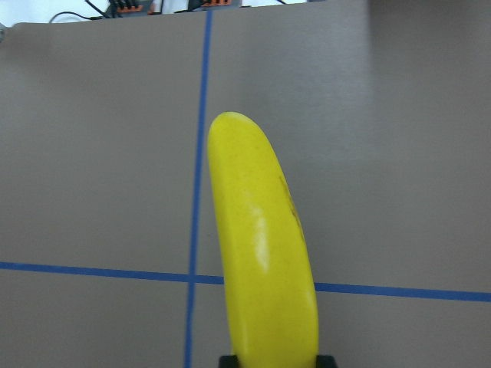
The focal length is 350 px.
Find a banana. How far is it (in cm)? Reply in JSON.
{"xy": [270, 293], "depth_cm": 14.6}
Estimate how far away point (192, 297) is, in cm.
46.5
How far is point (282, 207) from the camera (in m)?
0.167
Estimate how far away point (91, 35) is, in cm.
58.3
